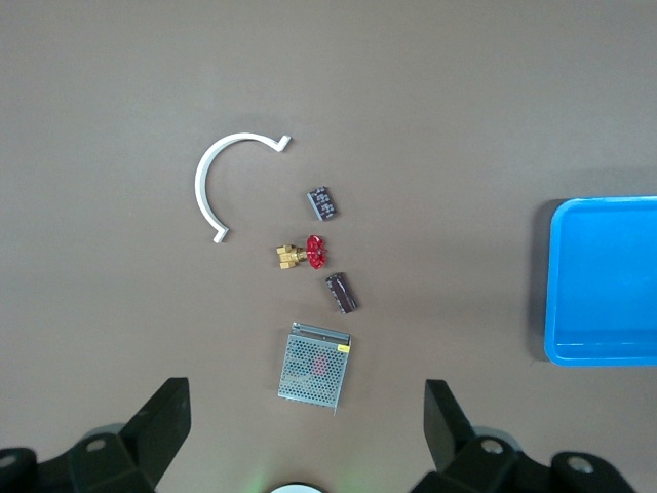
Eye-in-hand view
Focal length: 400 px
1. Which is nearest the camera out of the surface at [491, 76] and the surface at [35, 282]?
The surface at [491, 76]
2. Could you tell me how far apart the surface at [42, 146] and the surface at [133, 86] really are? In millimeters, please.
183 millimetres
3. Give me the range from the camera to the surface at [133, 86]. In millimeters, please.
615 millimetres
4. Depth of the surface at [100, 231] from the viewer? In millimeters, please.
656 millimetres
5. What's the camera's distance to the surface at [489, 313]? In millimeters, please.
646 millimetres
6. Estimate how far from the lens the surface at [42, 146] is. In millimeters, please.
638 millimetres
7. Measure the straight-line distance from the surface at [100, 231] to the surface at [35, 282]. In millimeters, please.
153 millimetres
